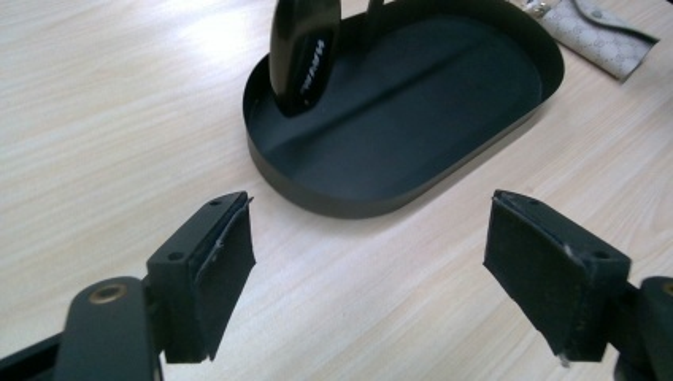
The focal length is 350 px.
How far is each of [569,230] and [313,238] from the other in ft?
0.540

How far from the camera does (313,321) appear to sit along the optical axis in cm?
20.1

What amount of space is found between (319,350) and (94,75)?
26.3cm

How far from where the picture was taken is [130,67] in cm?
27.4

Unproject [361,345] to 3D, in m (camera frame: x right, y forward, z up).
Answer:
(0.014, 0.198, -0.089)

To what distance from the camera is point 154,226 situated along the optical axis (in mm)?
215

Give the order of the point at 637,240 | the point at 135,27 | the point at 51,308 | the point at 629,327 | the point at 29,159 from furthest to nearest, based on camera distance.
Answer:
the point at 135,27 → the point at 637,240 → the point at 29,159 → the point at 51,308 → the point at 629,327

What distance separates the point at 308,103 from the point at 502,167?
0.529ft

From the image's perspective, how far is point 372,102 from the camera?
0.938 feet

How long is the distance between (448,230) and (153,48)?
27.8 cm

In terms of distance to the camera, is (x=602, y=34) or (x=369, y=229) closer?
(x=369, y=229)

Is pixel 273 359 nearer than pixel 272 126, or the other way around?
pixel 273 359

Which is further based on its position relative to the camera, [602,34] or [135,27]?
[602,34]

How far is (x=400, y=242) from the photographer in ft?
0.757

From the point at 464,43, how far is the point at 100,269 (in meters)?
0.352

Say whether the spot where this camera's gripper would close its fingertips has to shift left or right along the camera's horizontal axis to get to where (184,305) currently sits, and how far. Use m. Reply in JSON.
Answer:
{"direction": "left", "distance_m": 0.039}

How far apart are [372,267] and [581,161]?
0.679 feet

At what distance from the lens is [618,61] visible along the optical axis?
0.332 m

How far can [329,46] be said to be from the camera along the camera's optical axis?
207 mm

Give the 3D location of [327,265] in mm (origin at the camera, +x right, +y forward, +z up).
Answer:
(-6, 217, -47)

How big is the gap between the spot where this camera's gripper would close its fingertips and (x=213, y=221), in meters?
0.050

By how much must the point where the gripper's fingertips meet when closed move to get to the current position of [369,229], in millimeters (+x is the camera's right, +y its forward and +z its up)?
(12, 119, -19)

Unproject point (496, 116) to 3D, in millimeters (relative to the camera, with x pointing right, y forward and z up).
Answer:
(137, 296, 64)

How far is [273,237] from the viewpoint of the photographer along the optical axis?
8.72 inches

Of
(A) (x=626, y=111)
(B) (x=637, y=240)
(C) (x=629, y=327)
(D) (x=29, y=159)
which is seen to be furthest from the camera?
(A) (x=626, y=111)

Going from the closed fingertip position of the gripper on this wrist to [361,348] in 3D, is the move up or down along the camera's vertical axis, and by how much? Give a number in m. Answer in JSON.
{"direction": "down", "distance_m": 0.083}

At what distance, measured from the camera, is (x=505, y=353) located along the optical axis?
0.672ft
